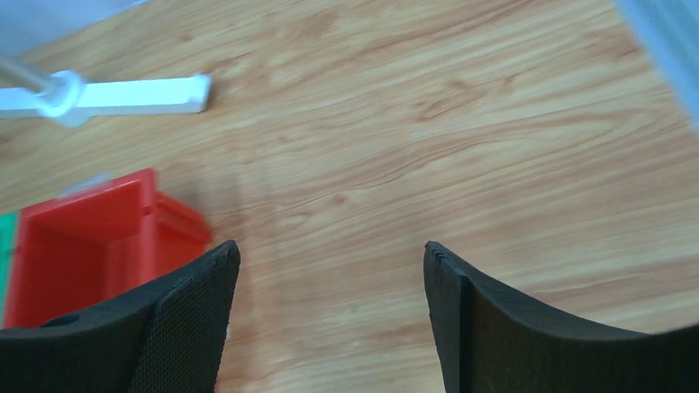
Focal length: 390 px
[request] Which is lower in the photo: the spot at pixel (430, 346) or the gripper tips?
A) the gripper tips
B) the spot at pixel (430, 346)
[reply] B)
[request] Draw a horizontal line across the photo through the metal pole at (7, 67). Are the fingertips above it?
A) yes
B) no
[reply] B)
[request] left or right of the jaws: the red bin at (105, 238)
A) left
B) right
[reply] A)
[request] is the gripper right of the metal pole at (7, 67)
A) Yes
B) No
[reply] A)
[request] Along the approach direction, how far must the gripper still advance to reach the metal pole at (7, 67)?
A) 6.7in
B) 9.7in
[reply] B)
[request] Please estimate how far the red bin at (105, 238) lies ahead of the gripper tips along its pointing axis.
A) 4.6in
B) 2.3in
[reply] A)
